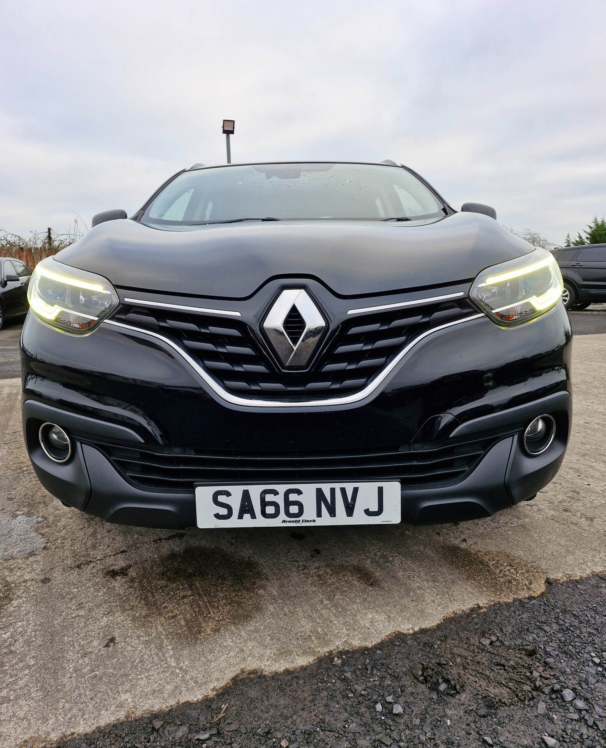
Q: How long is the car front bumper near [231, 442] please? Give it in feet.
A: 5.0
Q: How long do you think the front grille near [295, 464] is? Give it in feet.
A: 3.3
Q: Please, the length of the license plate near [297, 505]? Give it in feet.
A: 1.9
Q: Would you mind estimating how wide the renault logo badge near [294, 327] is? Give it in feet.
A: 0.6
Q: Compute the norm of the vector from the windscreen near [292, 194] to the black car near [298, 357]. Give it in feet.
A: 4.2
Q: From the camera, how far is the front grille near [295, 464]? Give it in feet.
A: 6.7
